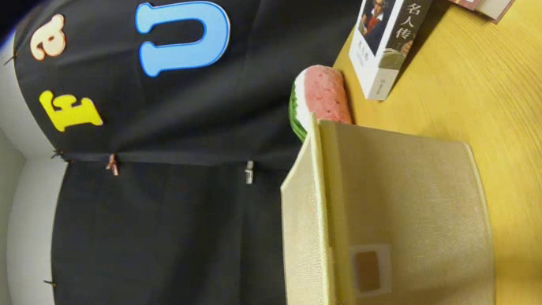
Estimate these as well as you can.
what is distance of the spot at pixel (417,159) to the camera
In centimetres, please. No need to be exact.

18

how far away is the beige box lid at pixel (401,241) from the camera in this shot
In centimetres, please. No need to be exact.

14

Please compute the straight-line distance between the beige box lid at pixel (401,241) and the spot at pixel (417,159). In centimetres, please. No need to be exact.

8

